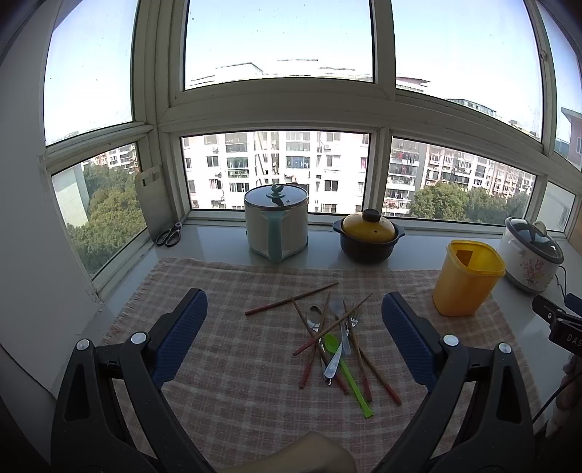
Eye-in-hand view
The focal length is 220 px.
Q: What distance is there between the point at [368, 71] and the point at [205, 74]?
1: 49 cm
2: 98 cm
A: 1: 49 cm
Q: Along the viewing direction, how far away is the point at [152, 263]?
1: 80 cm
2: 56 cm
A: 2: 56 cm
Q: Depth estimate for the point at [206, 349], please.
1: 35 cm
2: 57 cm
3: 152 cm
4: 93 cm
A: 1: 35 cm
